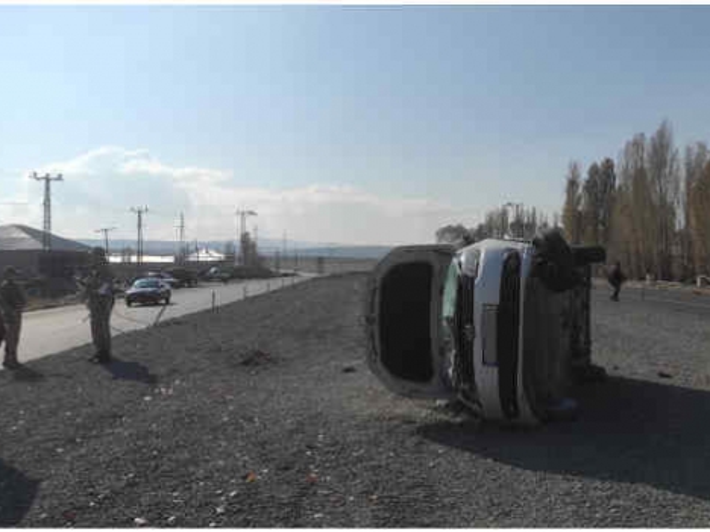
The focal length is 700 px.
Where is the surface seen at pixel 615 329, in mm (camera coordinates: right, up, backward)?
(6308, -1549, -17182)

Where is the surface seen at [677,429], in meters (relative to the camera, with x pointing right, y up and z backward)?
(2.95, -1.50, -6.50)

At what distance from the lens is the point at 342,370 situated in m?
10.4

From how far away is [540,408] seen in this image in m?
6.34

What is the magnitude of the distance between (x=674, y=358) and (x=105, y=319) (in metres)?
9.59

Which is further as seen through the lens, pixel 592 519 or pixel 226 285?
pixel 226 285

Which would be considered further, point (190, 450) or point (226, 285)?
point (226, 285)

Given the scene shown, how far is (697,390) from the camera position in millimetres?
8475

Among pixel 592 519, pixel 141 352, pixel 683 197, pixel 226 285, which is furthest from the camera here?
pixel 226 285

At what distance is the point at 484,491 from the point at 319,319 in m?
16.8

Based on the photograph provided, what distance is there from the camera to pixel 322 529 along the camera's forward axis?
4.15 m

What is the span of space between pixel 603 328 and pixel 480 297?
42.6 feet

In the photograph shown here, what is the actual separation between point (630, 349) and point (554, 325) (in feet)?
23.5

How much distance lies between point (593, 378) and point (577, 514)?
511 cm

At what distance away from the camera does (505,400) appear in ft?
19.5

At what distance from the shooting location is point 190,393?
8.72 meters

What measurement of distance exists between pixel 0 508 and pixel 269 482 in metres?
1.74

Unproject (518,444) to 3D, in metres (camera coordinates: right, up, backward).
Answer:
(1.35, -1.49, -5.87)

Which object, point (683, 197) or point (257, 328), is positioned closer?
point (257, 328)

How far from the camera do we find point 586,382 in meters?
9.02

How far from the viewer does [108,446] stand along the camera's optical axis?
602cm

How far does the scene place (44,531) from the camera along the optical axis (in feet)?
13.5

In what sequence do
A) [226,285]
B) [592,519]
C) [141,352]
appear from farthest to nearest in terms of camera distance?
[226,285], [141,352], [592,519]
